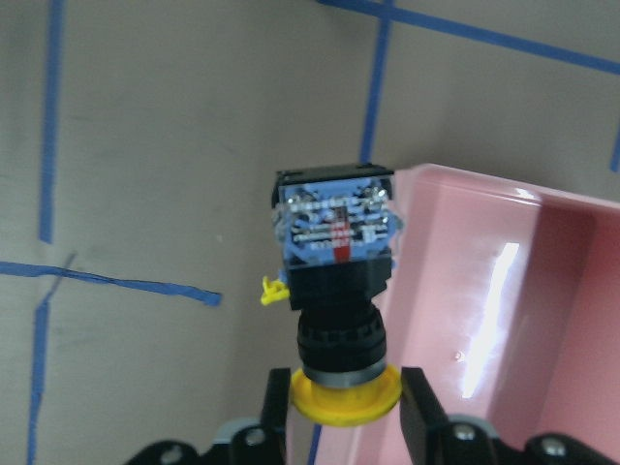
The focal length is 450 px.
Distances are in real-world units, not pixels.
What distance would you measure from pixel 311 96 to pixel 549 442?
295 mm

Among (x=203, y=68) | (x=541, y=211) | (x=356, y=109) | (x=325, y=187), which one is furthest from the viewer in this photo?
(x=541, y=211)

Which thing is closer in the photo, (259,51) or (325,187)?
(325,187)

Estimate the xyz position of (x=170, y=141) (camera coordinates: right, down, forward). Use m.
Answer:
(-0.105, -0.069, 0.338)

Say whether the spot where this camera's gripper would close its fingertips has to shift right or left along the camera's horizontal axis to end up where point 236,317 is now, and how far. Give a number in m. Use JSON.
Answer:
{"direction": "left", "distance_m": 0.074}

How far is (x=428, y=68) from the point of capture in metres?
0.360

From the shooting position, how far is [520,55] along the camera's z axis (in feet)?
1.215

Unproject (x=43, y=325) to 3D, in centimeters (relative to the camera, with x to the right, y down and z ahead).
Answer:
(-20.9, 7.2, 34.9)

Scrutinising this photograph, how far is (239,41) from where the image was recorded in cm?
33.2

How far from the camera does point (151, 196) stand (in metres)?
0.344

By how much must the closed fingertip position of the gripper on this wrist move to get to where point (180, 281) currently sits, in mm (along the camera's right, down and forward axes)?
(-117, -20, 200)

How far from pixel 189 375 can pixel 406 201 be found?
231 millimetres

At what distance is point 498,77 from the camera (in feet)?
1.217

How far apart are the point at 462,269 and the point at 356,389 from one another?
290 mm

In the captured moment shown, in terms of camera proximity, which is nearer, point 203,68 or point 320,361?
point 320,361

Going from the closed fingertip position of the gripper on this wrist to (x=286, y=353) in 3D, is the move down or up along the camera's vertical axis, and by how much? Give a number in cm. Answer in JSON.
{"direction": "down", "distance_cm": 4.5}

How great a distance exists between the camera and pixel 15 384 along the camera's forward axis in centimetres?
35.5

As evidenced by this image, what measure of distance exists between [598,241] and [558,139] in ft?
0.336

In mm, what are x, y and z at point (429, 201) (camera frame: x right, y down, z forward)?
(100, -27, 380)

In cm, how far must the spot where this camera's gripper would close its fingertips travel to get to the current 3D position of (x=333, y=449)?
22.4

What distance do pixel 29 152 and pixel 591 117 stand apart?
456mm

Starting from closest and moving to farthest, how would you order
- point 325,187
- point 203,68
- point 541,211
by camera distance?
point 325,187 → point 203,68 → point 541,211

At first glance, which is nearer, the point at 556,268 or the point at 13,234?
the point at 13,234

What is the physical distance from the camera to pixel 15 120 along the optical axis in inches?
12.52

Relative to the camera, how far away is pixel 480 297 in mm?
406

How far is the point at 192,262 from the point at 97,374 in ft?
0.396

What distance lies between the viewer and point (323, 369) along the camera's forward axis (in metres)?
0.132
